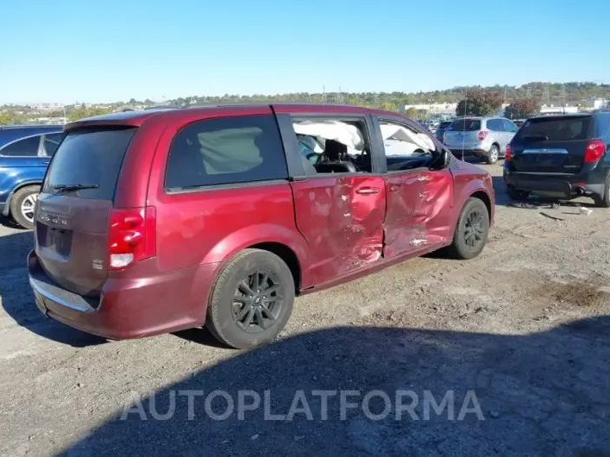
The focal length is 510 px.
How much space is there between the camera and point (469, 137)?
17.2m

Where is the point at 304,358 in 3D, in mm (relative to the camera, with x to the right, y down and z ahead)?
(-6, 958, 3770)

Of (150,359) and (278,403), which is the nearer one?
(278,403)

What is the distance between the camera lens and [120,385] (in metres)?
3.48

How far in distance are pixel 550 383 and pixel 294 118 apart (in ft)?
8.97

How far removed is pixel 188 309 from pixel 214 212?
700 millimetres

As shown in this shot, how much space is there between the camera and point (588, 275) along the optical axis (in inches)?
216

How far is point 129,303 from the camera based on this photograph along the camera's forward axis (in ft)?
10.9

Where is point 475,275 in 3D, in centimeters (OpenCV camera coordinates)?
(186, 51, 557)

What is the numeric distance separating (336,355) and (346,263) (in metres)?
1.02

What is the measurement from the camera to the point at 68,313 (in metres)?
3.61

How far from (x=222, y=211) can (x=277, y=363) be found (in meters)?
1.17

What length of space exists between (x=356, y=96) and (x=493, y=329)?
4405 centimetres

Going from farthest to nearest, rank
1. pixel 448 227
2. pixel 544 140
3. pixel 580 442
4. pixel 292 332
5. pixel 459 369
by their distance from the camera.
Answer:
pixel 544 140, pixel 448 227, pixel 292 332, pixel 459 369, pixel 580 442

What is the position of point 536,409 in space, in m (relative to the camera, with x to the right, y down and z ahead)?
(1.39, 1.09, 3.08)

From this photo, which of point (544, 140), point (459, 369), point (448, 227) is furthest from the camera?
point (544, 140)

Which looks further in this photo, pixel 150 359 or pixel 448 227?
pixel 448 227

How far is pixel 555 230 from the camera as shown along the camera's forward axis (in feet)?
24.9

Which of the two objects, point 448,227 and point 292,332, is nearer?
point 292,332

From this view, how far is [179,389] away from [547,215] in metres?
7.35

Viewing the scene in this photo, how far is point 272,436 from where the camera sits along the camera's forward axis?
2.89 m

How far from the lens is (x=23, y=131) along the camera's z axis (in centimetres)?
873

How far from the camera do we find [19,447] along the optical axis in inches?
112
